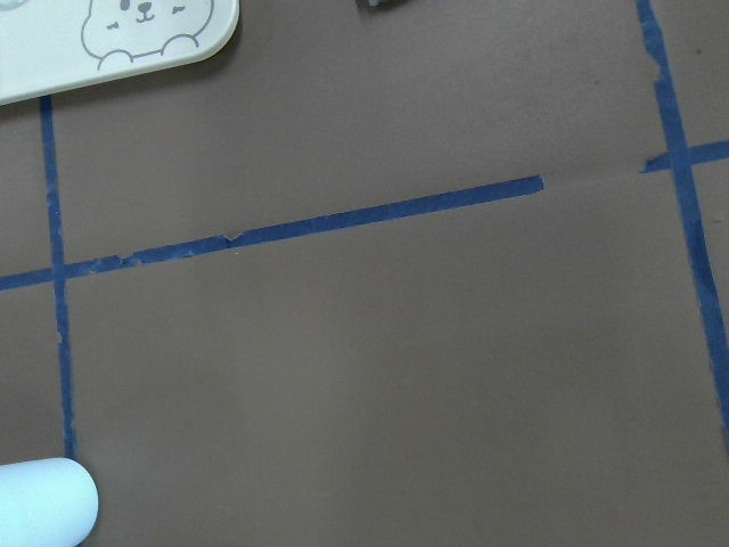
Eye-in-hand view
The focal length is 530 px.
**the depth at the point at x=445, y=431 in cm?**
30.1 centimetres

**Distance between the point at x=623, y=111 and the point at x=656, y=81 please
I need it in cm.**
2.4 centimetres

**Roughly how far is the point at x=695, y=411 from the point at x=637, y=328 in the actual scene in cm?**
5.1 centimetres

**Please tell me the depth of the point at x=623, y=111 as seen from the camera. I need it in cm.**
29.6 centimetres

**Which is the more distant of the point at x=695, y=411 and the point at x=196, y=498?**
the point at x=196, y=498

